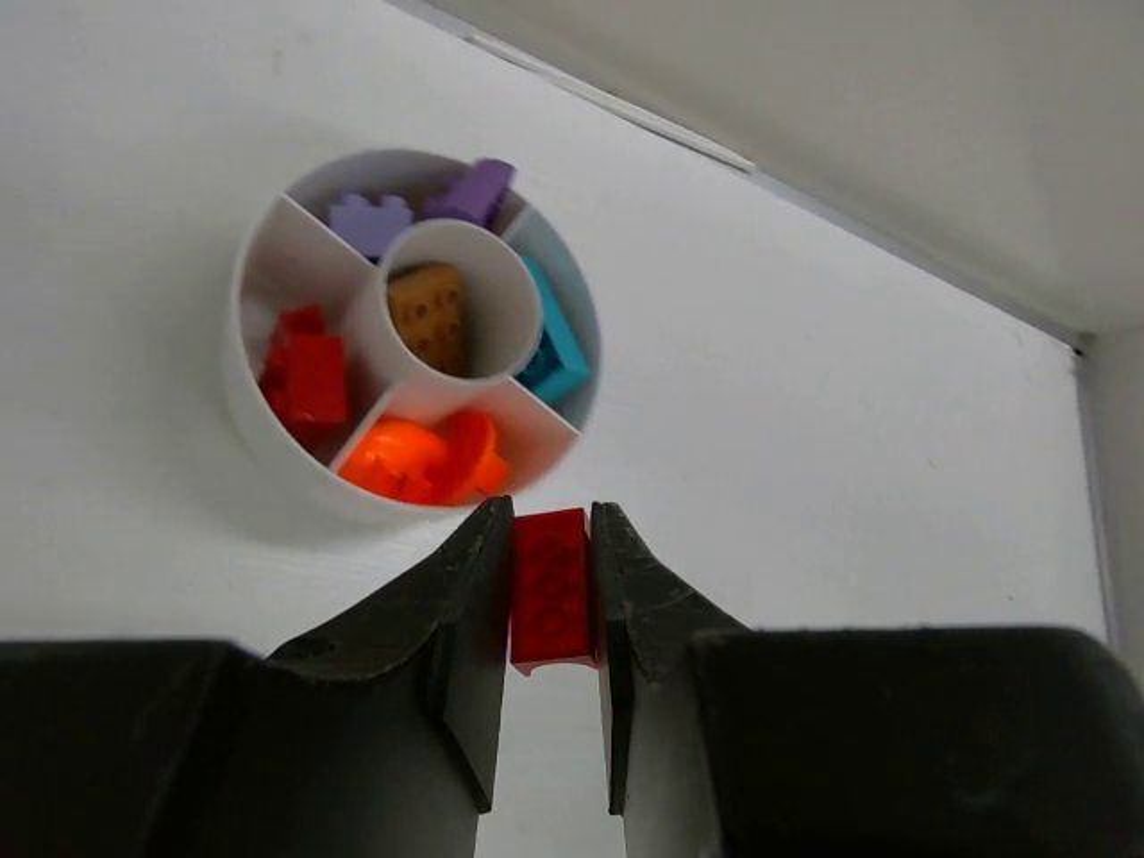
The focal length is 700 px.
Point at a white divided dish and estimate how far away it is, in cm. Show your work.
Position in the image: (292, 263)
Edges: (224, 336), (597, 336)
Span in the image = 597 − 224 = 373 px
True span ≈ 15.0 cm
Distance = focal length × true span ÷ span in the image = 700 × 15.0 ÷ 373 = 28.2 cm
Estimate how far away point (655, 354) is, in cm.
45.0
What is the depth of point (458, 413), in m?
0.297
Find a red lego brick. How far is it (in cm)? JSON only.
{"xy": [555, 630], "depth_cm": 11.5}
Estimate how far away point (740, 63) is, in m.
0.469
